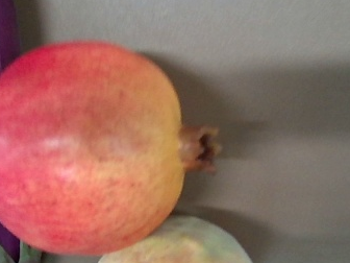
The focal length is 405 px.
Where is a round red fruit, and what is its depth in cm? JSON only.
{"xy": [78, 145], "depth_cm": 11.8}
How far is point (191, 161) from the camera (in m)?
0.142
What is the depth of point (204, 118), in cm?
18.2
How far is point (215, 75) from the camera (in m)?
0.175
